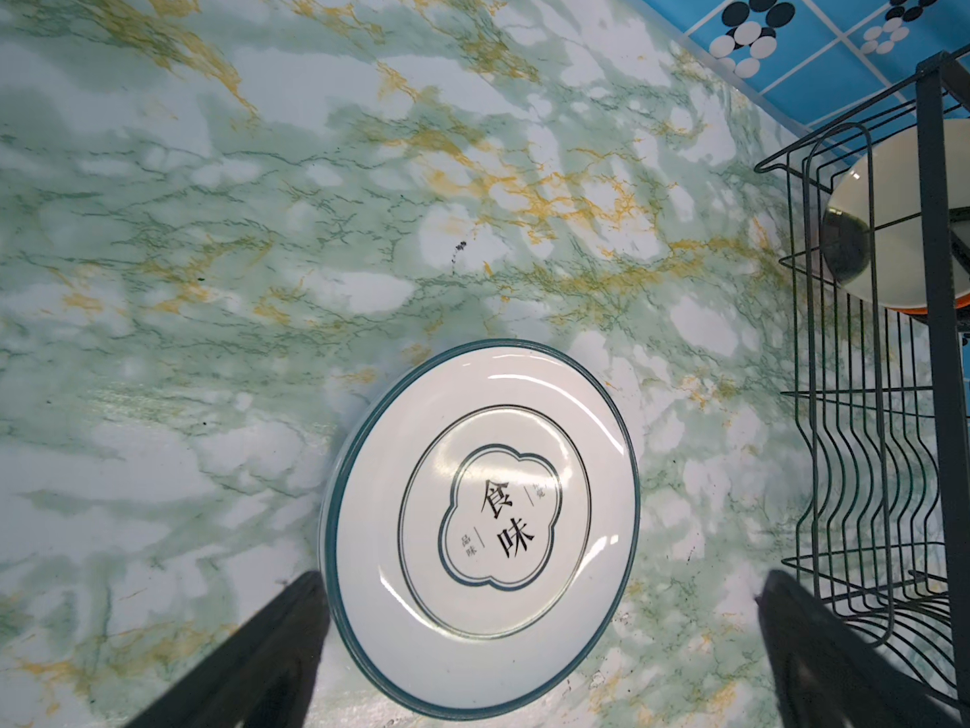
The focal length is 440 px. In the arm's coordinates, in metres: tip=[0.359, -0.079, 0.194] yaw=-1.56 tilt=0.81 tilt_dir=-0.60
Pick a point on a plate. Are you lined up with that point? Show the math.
Plate: pixel (481, 514)
Where the gripper would land if lowered vertically: (383, 498)
Error right in the image ≈ 0.054 m
Error up in the image ≈ -0.014 m
Image right, in the arm's axes = (cos(yaw), sin(yaw)) = (cos(-1.56), sin(-1.56)) = (0.011, -1.000)
Image up, in the arm's axes = (-sin(yaw), cos(yaw)) = (1.000, 0.011)
Move = error right · image right + error up · image up = 0.054 · (0.011, -1.000) + (-0.014) · (1.000, 0.011) = (-0.013, -0.054) m
Target = tip + move = (0.359, -0.079) + (-0.013, -0.054) = (0.346, -0.133) m
Length of the move = √((-0.013)² + (-0.054)²) = 0.056 m
Lined up (within 0.02 m)? 0.056 ≥ 0.02, so no
